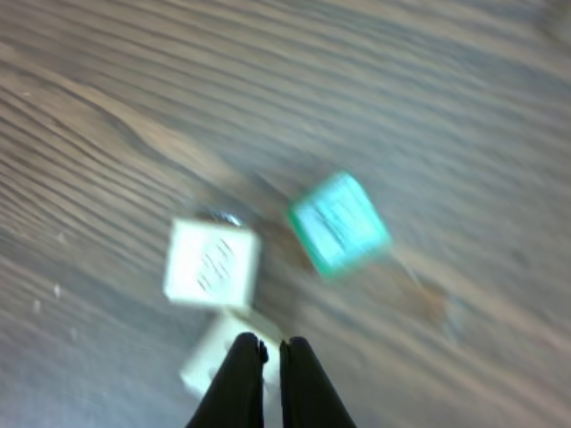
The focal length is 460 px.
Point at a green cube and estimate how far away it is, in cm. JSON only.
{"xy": [334, 218], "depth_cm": 17.0}
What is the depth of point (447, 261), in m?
0.199
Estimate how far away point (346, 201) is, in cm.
17.0
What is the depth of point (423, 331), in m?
0.197
